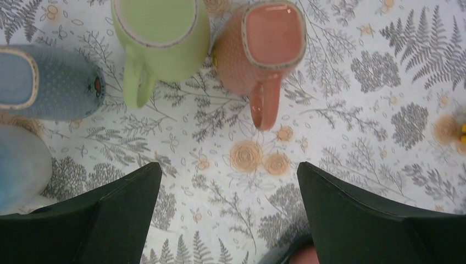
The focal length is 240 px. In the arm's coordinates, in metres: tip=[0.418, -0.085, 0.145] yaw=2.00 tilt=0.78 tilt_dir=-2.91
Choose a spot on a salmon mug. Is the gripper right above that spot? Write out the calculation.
Salmon mug: pixel (266, 47)
Going straight down, the gripper lands at: (211, 138)
Offset right in the picture ≈ 0.031 m
Offset up in the picture ≈ 0.079 m
Picture right, in the arm's axes = (cos(yaw), sin(yaw)) = (cos(2.00), sin(2.00)) = (-0.416, 0.909)
Picture up, in the arm's axes = (-sin(yaw), cos(yaw)) = (-0.909, -0.416)
Move = offset right × picture right + offset up × picture up = 0.031 × (-0.416, 0.909) + 0.079 × (-0.909, -0.416) = (-0.085, -0.005) m
Goal = tip + move = (0.418, -0.085) + (-0.085, -0.005) = (0.333, -0.090) m
Distance to move = √((-0.085)² + (-0.005)²) = 0.085 m
Lined up (within 0.02 m)? 0.085 ≥ 0.02, so no
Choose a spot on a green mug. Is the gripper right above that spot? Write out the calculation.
Green mug: pixel (159, 33)
Going straight down, the gripper lands at: (211, 138)
Offset right in the picture ≈ -0.044 m
Offset up in the picture ≈ 0.086 m
Picture right, in the arm's axes = (cos(yaw), sin(yaw)) = (cos(2.00), sin(2.00)) = (-0.416, 0.909)
Picture up, in the arm's axes = (-sin(yaw), cos(yaw)) = (-0.909, -0.416)
Move = offset right × picture right + offset up × picture up = -0.044 × (-0.416, 0.909) + 0.086 × (-0.909, -0.416) = (-0.060, -0.076) m
Goal = tip + move = (0.418, -0.085) + (-0.060, -0.076) = (0.358, -0.161) m
Distance to move = √((-0.060)² + (-0.076)²) = 0.097 m
Lined up (within 0.02 m)? 0.097 ≥ 0.02, so no
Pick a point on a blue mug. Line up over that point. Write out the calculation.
Blue mug: pixel (46, 82)
Going straight down, the gripper lands at: (211, 138)
Offset right in the picture ≈ -0.127 m
Offset up in the picture ≈ 0.054 m
Picture right, in the arm's axes = (cos(yaw), sin(yaw)) = (cos(2.00), sin(2.00)) = (-0.416, 0.909)
Picture up, in the arm's axes = (-sin(yaw), cos(yaw)) = (-0.909, -0.416)
Move = offset right × picture right + offset up × picture up = -0.127 × (-0.416, 0.909) + 0.054 × (-0.909, -0.416) = (0.004, -0.138) m
Goal = tip + move = (0.418, -0.085) + (0.004, -0.138) = (0.422, -0.223) m
Distance to move = √(0.004² + (-0.138)²) = 0.138 m
Lined up before the move (within 0.02 m)? 0.138 ≥ 0.02, so no
